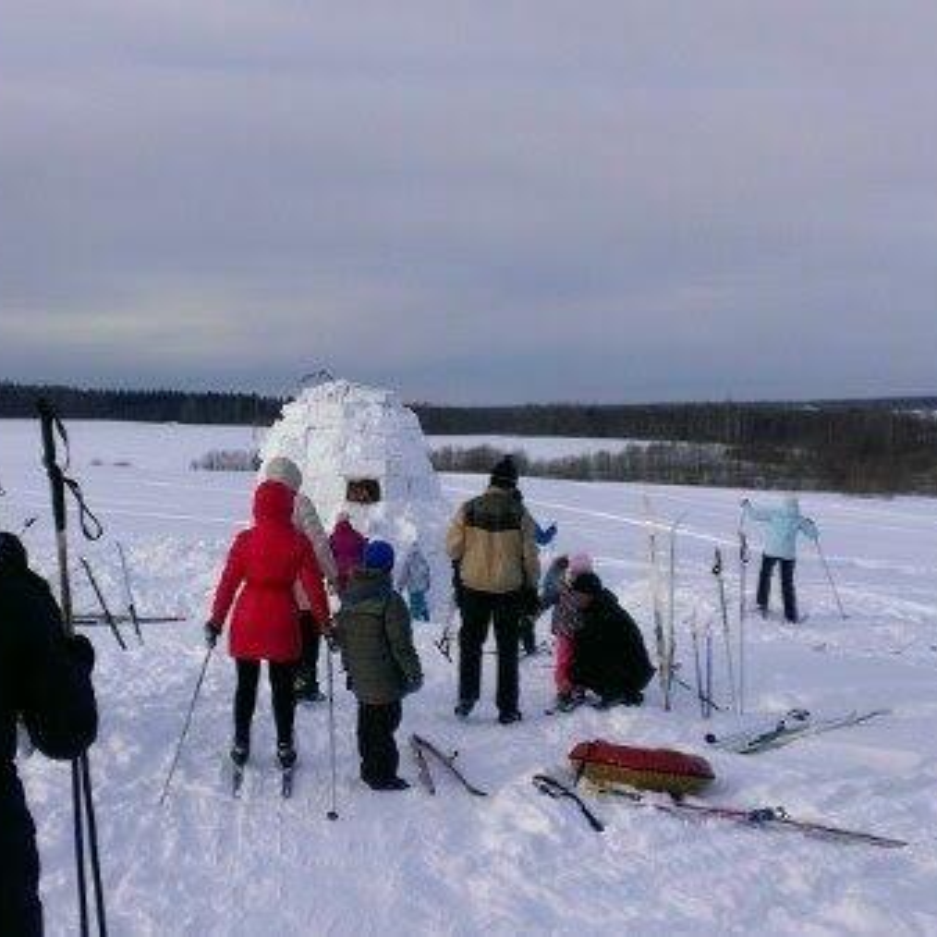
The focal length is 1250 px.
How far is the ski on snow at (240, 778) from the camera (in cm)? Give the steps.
Endpoints: (230, 780), (293, 784)
Actual span ≈ 32.0 cm
Span in the image = √((293 − 230)² + (784 − 780)²) = 63 px
Distance from the camera = focal length × actual span / span in the image = 1250 × 32.0 / 63 = 634.9 cm
